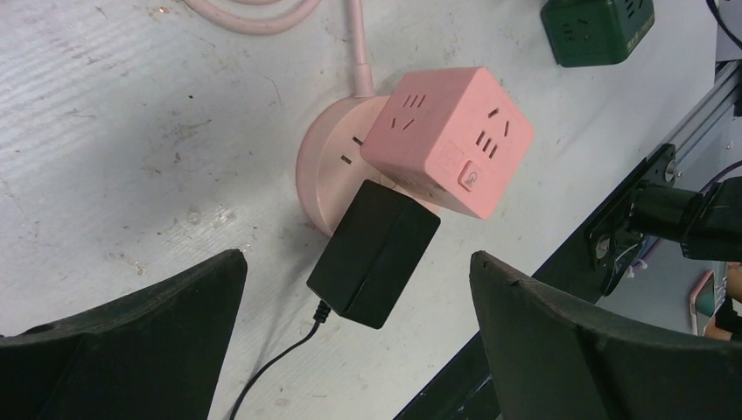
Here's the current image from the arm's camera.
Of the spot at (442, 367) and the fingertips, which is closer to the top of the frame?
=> the fingertips
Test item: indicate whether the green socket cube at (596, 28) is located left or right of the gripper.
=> right
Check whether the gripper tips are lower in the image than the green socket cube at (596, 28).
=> yes
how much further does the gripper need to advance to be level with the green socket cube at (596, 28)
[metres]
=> 0.213
